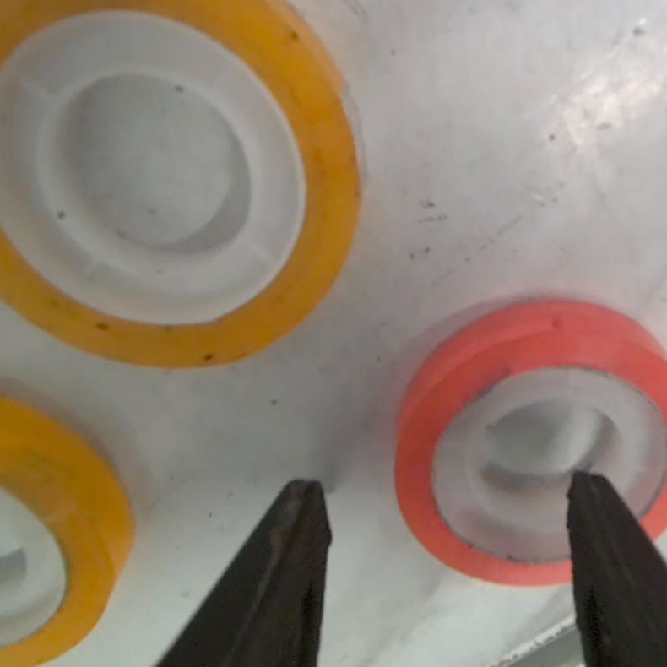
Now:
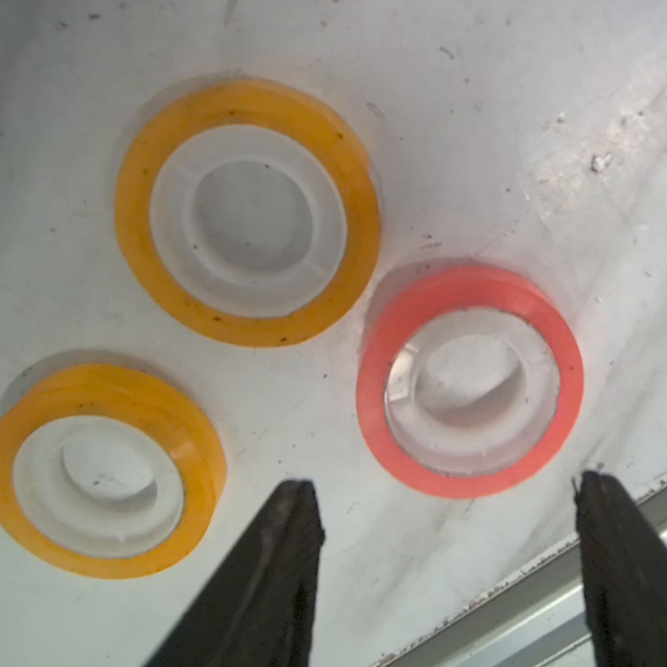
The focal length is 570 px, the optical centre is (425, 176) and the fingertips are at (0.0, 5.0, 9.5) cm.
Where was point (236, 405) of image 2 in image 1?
[145, 442]
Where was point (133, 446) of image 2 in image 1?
out of view
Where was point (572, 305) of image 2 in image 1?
[630, 306]
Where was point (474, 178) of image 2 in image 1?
[502, 118]
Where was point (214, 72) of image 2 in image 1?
out of view
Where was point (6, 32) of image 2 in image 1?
out of view
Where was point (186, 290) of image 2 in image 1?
[50, 282]
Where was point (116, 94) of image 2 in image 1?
out of view
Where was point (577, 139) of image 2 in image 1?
[661, 62]
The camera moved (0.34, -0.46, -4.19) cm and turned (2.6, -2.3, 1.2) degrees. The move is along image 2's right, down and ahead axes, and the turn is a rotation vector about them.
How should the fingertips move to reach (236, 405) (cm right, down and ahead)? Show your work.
Same point in image 1: (145, 442)
Lens distortion: small
With the camera's turn undone = (145, 442) rotated by (-2.6, 2.3, -1.2) degrees = (173, 475)
Disparity in y = 475 − 405 = 70 px
Pixels from centre = 475 − 176 = 299 px
Depth = (focal length × move down − pixels from centre × move ahead) / disparity = (570 × (-0.46) − 299 × (-4.19)) / 70 = (-262.2 − (-1252.81)) / 70 = 990.61 / 70 = 14.2 cm
Right of the camera ≈ -4.7 cm
Down from the camera ≈ 5.3 cm
Offset = (right, down, depth) − fingertips = (-4.7, 5.3, 14.2) − (0.0, 5.0, 9.5) = (-4.7, 0.3, 4.7) cm
Between the fingers? no
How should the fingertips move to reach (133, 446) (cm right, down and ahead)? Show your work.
Same point in image 1: out of view, so can't triangulate
Estimated depth ≈ 13.5 cm
Right of the camera ≈ -7.0 cm
Down from the camera ≈ 6.0 cm
Offset = (right, down, depth) − fingertips = (-7.0, 6.0, 13.5) − (0.0, 5.0, 9.5) = (-7.0, 1.0, 4.0) cm
Between the fingers? no
